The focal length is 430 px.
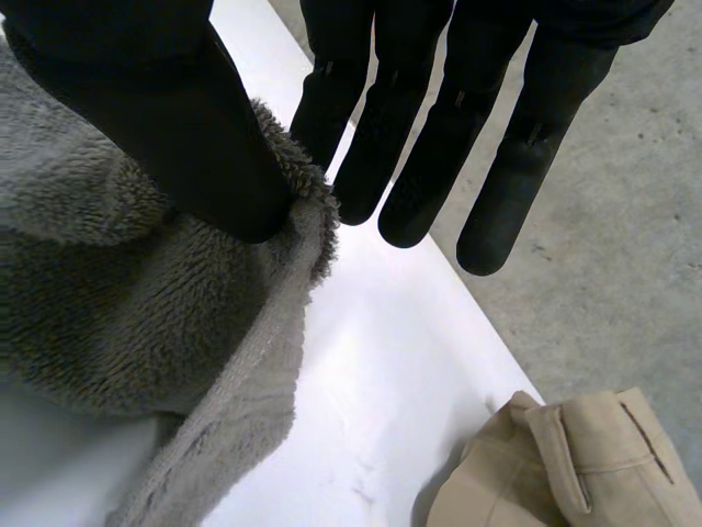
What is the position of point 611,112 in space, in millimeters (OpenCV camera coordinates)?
(293, -163, 474)

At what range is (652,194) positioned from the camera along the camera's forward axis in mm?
479

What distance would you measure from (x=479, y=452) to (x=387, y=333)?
0.377 ft

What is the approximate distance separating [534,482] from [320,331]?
0.179 metres

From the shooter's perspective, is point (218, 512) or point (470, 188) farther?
point (470, 188)

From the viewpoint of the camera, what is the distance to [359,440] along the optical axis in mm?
275

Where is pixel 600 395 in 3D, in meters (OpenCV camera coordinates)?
(0.139, 0.075, 0.235)

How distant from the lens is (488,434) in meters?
0.390

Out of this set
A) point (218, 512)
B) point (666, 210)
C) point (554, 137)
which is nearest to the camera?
point (554, 137)

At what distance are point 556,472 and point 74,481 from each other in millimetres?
238

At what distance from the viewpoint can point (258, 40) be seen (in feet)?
1.664

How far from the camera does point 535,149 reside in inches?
4.53

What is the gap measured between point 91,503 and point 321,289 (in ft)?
0.675

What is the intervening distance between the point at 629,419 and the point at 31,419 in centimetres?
28.3

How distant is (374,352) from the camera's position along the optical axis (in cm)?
34.0

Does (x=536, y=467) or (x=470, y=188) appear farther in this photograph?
(x=470, y=188)

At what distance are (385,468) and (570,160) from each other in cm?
41.2

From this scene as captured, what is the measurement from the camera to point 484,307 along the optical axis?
59.6 cm

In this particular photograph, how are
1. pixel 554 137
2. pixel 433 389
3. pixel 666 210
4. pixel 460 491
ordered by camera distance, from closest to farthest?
pixel 554 137 < pixel 460 491 < pixel 433 389 < pixel 666 210

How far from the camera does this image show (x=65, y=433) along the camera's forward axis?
16.2cm

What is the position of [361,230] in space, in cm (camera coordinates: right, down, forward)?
(1.5, -3.1, 44.6)

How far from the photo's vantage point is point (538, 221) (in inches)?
21.14
